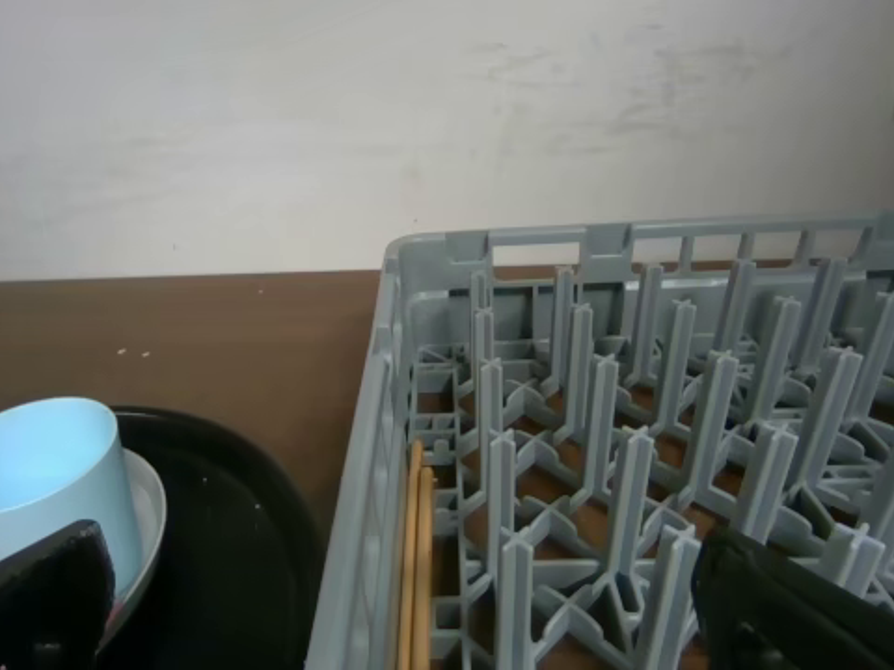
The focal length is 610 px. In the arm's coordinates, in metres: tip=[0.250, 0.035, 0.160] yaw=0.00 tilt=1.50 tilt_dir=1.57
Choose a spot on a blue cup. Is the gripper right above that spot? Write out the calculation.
Blue cup: at (28, 475)
Where the gripper would land: below the image
Gap right in the image ~ -0.183 m
Gap up in the image ~ 0.150 m
Image right, in the arm's axes = (cos(yaw), sin(yaw)) = (cos(0.00), sin(0.00)) = (1.000, 0.000)
Image up, in the arm's axes = (-sin(yaw), cos(yaw)) = (0.000, 1.000)
Move = gap right * image right + gap up * image up = -0.183 * (1.000, 0.000) + 0.150 * (0.000, 1.000) = (-0.183, 0.150) m
Goal = tip + move = (0.250, 0.035) + (-0.183, 0.150) = (0.067, 0.185) m
Distance to move = sqrt((-0.183)**2 + 0.150**2) = 0.237 m
Lined up (within 0.02 m)? 0.237 >= 0.02, so no
